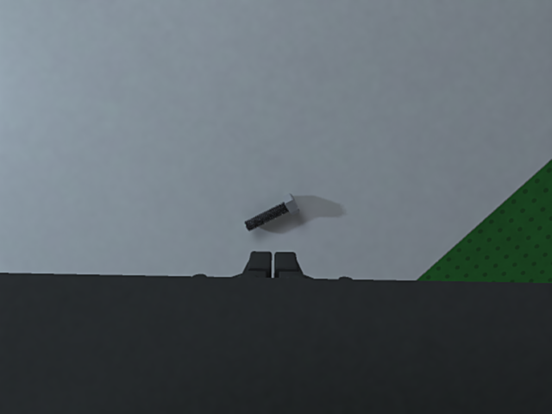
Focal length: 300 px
What's the depth to the point at [240, 78]?
(A) 18.5 centimetres (B) 9.5 centimetres
-> (A)
What depth does the camera see the bolt at [273, 213] at?
(A) 37.2 centimetres (B) 19.6 centimetres
-> (B)
Find the depth of the point at [406, 120].
(A) 29.6 centimetres (B) 18.9 centimetres
-> (B)
how far away is the point at [260, 144] from the camera in this shot
(A) 19.5 centimetres (B) 12.7 centimetres (C) 30.0 centimetres (D) 46.2 centimetres
-> (A)
What's the range from the camera to the point at [173, 230]?
(A) 39.5 centimetres (B) 21.1 centimetres
-> (B)
Say the depth of the point at [511, 79].
(A) 18.2 centimetres (B) 35.8 centimetres
-> (A)
